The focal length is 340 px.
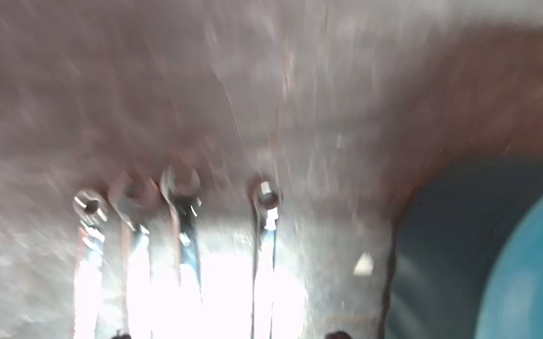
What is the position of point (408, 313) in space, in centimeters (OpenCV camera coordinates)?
(5.2, 5.3, 14.6)

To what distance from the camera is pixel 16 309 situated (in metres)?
0.140

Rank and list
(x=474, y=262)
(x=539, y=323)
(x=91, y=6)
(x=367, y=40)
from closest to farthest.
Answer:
(x=474, y=262)
(x=91, y=6)
(x=367, y=40)
(x=539, y=323)

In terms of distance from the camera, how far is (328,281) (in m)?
0.168

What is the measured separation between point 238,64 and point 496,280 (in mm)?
112

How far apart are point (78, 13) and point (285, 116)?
0.314 feet

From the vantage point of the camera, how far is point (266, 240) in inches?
6.28

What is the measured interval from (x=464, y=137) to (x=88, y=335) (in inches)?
7.57

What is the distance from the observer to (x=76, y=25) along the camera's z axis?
0.131 m

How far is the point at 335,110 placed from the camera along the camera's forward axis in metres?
0.158

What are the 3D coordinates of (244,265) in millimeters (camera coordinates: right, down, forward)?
(-14, 41, 159)

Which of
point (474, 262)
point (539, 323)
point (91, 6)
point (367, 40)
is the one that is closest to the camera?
point (474, 262)

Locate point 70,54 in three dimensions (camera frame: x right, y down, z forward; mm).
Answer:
(-83, -45, 132)

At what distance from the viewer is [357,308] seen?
173mm

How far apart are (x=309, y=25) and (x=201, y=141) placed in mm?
67

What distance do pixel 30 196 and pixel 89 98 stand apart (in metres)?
0.046

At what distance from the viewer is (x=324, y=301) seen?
0.169 meters

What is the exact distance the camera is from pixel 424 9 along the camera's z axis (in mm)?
161

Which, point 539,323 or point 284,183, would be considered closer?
point 284,183

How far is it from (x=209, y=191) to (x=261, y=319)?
0.202ft

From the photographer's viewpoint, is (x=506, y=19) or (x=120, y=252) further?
(x=506, y=19)

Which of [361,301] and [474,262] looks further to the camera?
[361,301]

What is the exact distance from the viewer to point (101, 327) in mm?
149
